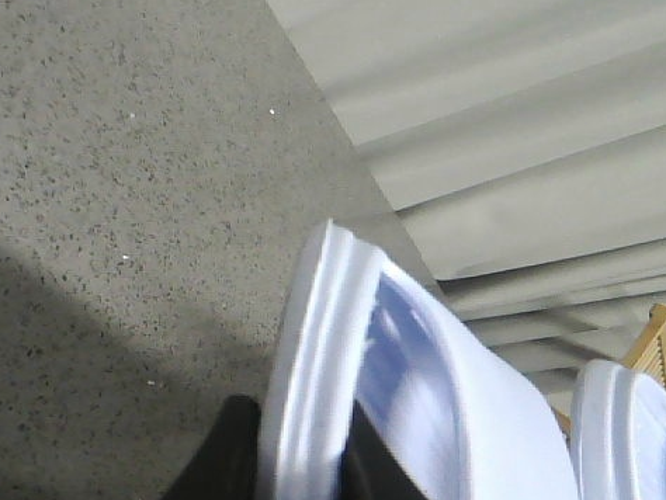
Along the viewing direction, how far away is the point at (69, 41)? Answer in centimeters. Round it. 33
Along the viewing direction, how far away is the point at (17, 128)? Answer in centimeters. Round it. 28
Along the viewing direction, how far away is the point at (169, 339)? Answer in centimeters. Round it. 35
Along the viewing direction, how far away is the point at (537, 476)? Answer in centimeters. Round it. 15
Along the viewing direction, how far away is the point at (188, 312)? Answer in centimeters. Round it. 37
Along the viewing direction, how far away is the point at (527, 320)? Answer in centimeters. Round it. 114
